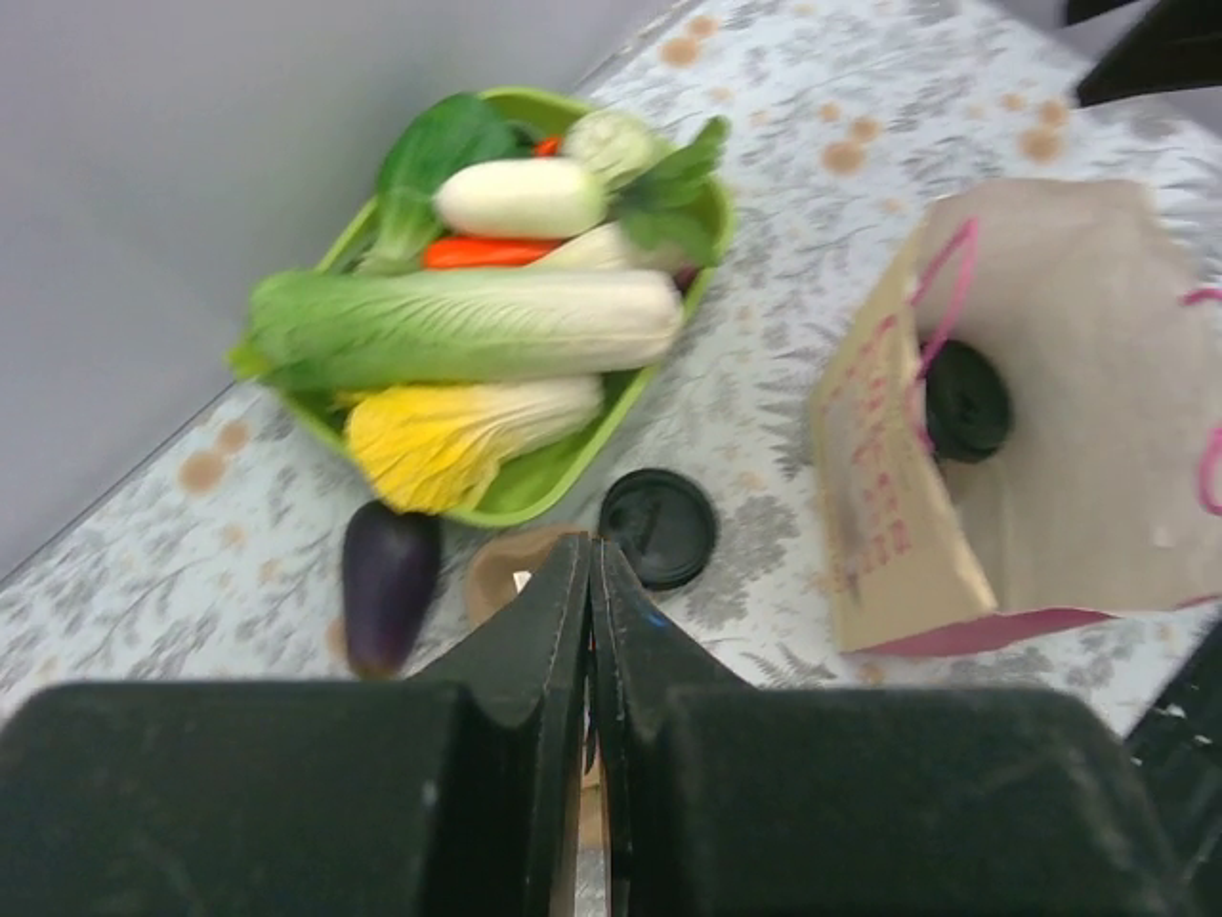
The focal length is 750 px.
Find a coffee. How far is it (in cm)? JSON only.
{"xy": [965, 398], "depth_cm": 49.2}
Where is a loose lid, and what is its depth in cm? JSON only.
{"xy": [659, 526], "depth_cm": 57.9}
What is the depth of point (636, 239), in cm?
53.3
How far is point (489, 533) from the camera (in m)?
0.610
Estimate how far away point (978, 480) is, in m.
0.546
